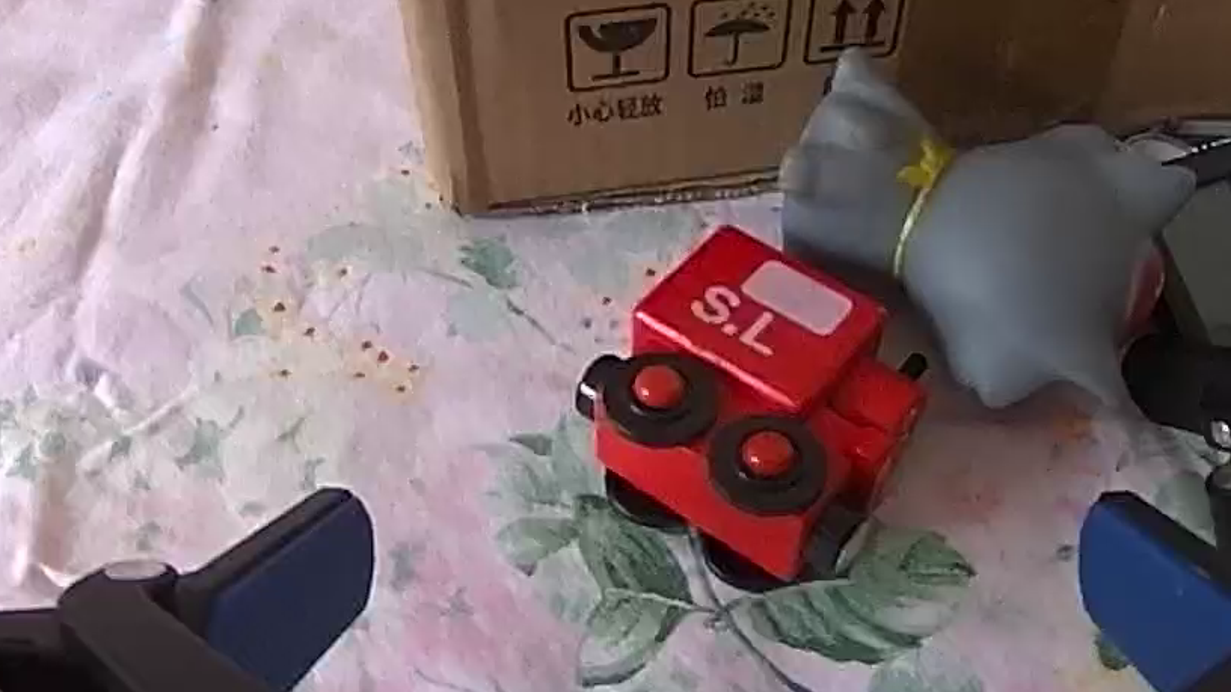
> With a dark bar growing down from the image's top, would the red toy train stay uncovered longer than the grey rubber animal toy?
yes
> Of right or left, which half of the picture contains the grey rubber animal toy?
right
> If this photo were printed on clear film and viewed from the front, would the grey rubber animal toy be on the right or left of the red toy train?
right
